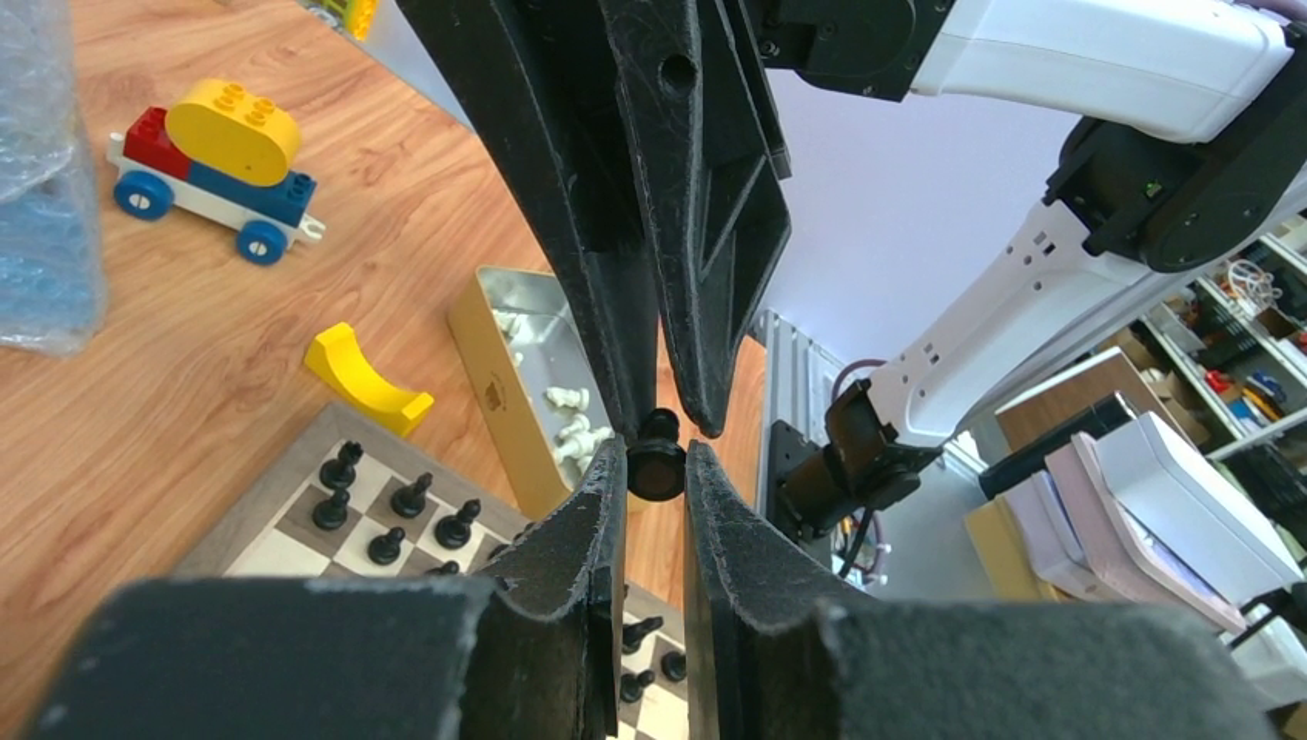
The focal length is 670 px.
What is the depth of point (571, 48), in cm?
16.4
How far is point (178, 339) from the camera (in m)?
0.366
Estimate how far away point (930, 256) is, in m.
0.787
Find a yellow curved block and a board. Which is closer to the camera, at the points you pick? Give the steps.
Yellow curved block: at (396, 407), depth ≈ 40.2 cm
Board: at (265, 540), depth ≈ 30.8 cm
Depths: 30.8 < 40.2
Closer to the camera: board
